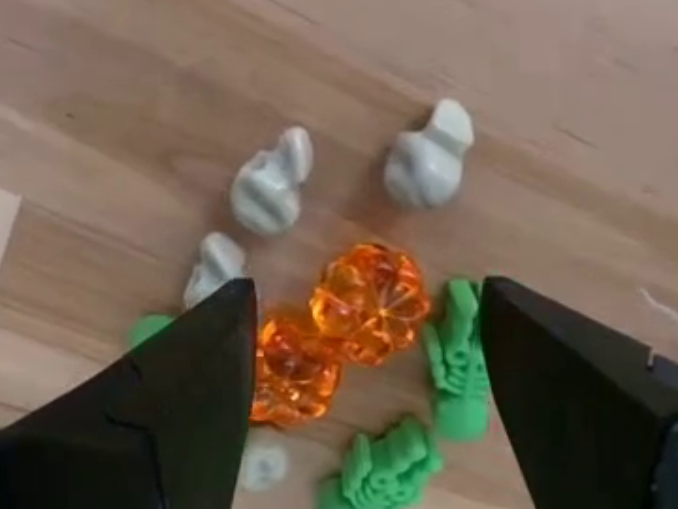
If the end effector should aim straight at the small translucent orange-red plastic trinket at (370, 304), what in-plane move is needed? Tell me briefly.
Slide 0.001 m to the left and 0.003 m down.
